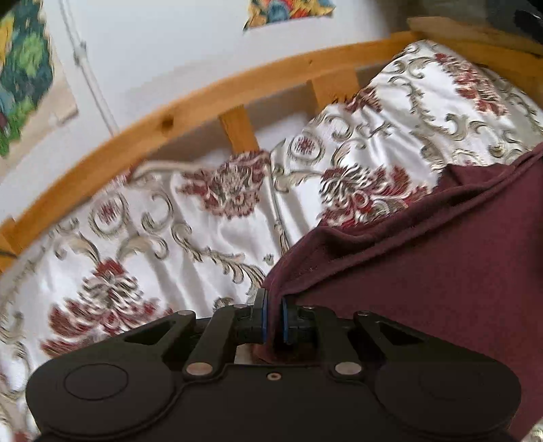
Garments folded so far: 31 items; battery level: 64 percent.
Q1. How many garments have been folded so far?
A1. 31 items

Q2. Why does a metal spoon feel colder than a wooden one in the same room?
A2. Metal conducts heat away from your hand faster than wood does.

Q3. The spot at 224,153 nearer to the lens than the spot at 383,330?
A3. no

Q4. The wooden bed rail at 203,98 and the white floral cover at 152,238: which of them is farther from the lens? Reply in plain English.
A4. The wooden bed rail is further.

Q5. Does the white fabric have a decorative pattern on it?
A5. Yes, it does.

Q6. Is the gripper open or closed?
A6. Closed, pinching cloth

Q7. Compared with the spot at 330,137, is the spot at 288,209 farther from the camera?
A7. no

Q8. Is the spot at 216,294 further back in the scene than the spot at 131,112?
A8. no

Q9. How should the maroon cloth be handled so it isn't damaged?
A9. Lift it gently by a fold and avoid pulling hard, so the fabric doesn't stretch or tear.

